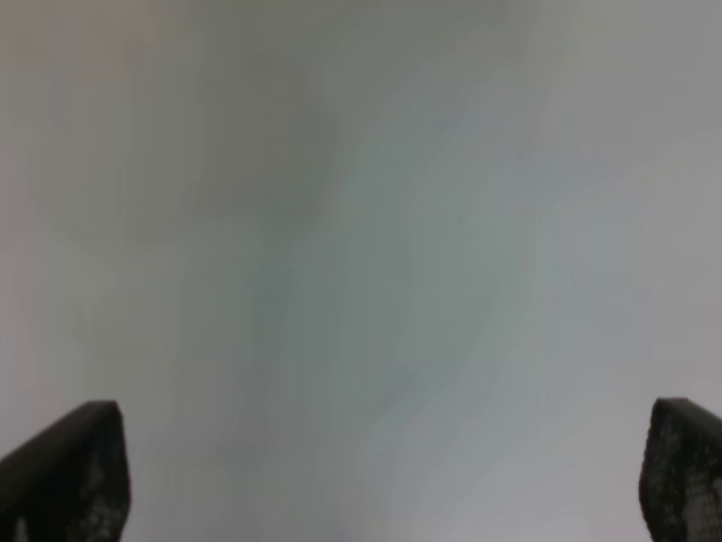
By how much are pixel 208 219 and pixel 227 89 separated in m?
0.059

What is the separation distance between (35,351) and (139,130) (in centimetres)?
10.4

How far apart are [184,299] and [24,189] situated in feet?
0.276

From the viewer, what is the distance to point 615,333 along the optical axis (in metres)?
0.305

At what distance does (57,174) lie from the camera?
0.983ft

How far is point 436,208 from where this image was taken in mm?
306

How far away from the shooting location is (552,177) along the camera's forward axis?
310 millimetres

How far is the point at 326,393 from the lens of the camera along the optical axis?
29.5cm

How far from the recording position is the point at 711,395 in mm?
303

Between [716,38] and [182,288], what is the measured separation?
268mm

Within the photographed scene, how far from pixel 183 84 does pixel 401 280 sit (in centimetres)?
12.9

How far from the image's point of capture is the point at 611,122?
1.028 feet

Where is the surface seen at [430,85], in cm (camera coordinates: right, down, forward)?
(3.1, -8.3, 31.0)

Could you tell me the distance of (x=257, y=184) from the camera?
0.302 meters

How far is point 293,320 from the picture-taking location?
0.976 ft

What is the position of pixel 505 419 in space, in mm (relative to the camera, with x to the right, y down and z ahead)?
(63, 65, 298)

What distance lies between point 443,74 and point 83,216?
0.170 meters

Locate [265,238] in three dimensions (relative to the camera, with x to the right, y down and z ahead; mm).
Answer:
(-42, -14, 300)
